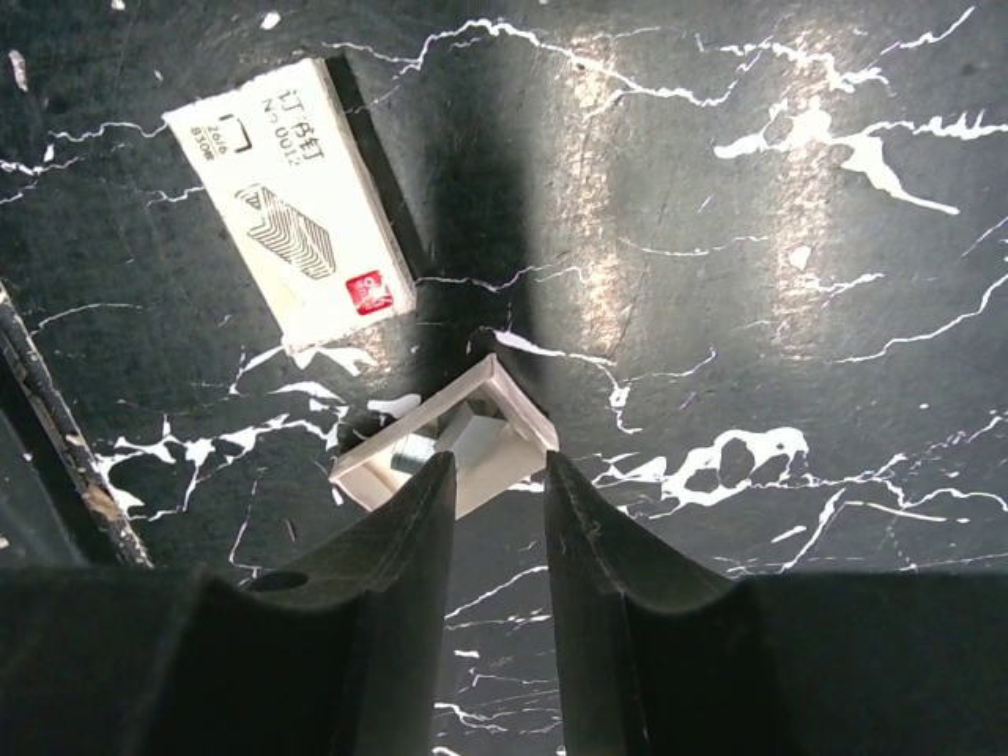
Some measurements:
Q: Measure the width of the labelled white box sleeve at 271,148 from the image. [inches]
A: 1.2 inches
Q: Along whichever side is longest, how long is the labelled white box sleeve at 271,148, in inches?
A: 2.0 inches
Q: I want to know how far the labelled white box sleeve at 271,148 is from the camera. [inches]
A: 4.7 inches
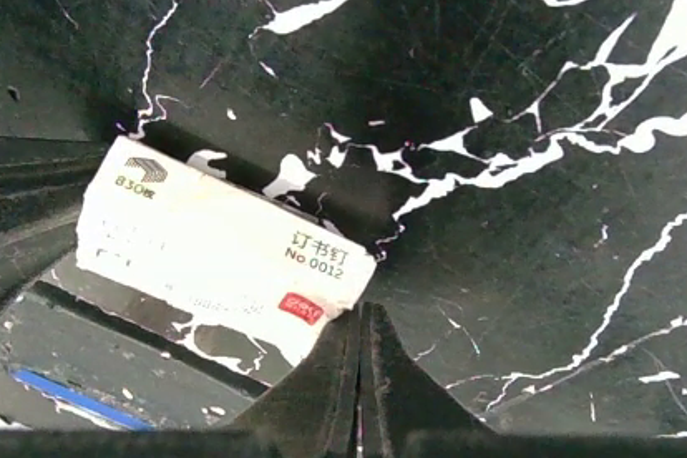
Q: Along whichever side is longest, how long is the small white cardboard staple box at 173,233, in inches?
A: 2.1 inches
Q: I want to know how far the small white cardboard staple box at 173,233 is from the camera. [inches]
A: 4.9 inches
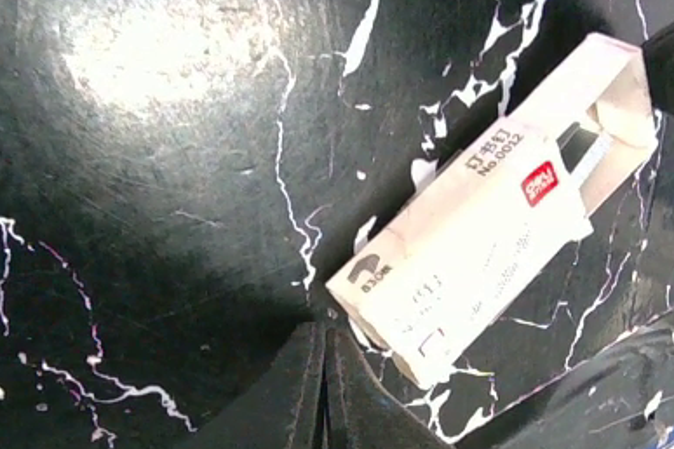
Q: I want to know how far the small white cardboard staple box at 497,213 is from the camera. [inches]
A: 5.5 inches
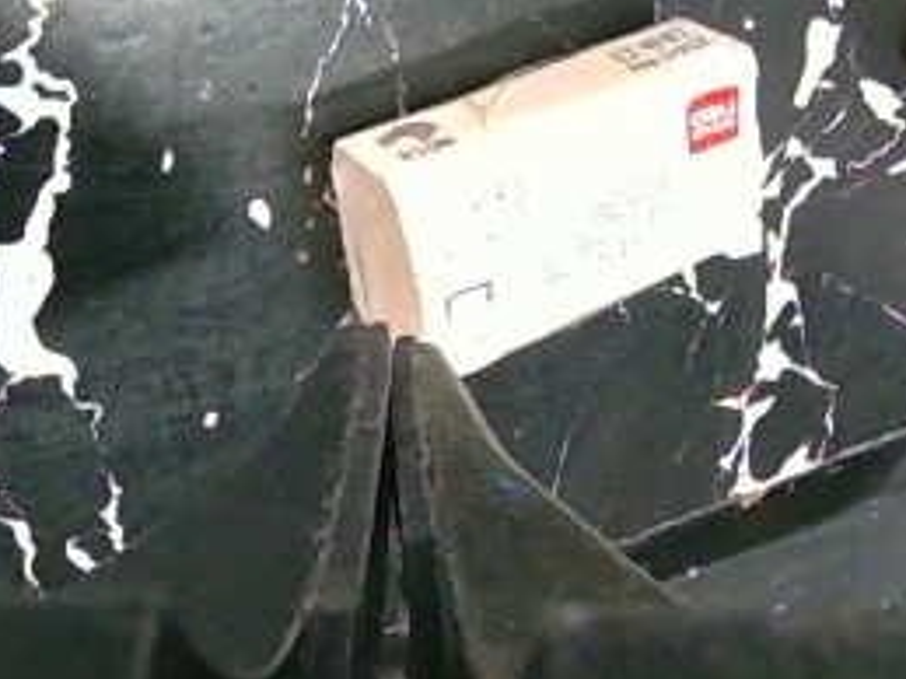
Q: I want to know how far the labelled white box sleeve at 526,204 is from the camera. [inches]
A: 6.6 inches
